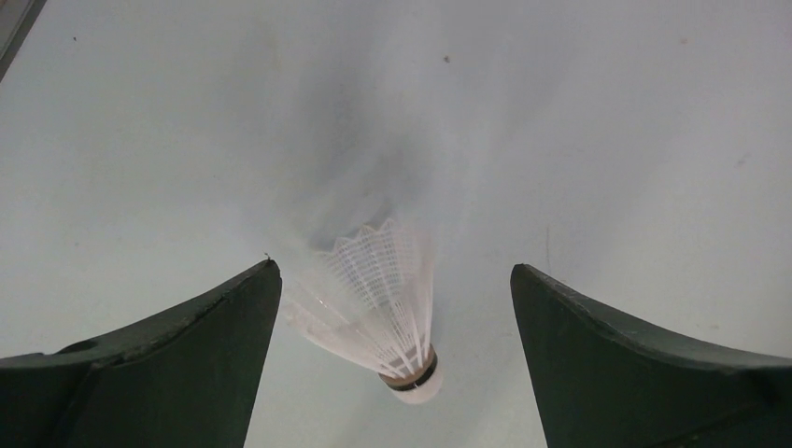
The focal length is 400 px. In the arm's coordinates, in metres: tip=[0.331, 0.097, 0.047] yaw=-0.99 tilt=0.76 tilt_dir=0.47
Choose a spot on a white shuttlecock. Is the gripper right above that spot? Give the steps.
White shuttlecock: at (356, 307)
Spot straight below the gripper: (383, 252)
Gap right in the picture ≈ -0.013 m
Gap up in the picture ≈ -0.026 m
Picture right, in the arm's axes = (cos(yaw), sin(yaw)) = (cos(-0.99), sin(-0.99)) = (0.549, -0.836)
Picture up, in the arm's axes = (-sin(yaw), cos(yaw)) = (0.836, 0.549)
Move = gap right × picture right + gap up × picture up = -0.013 × (0.549, -0.836) + (-0.026) × (0.836, 0.549) = (-0.029, -0.003) m
New position = tip + move = (0.331, 0.097) + (-0.029, -0.003) = (0.302, 0.094) m
Distance to move = √((-0.029)² + (-0.003)²) = 0.029 m
Lined up (within 0.02 m)? 0.029 ≥ 0.02, so no
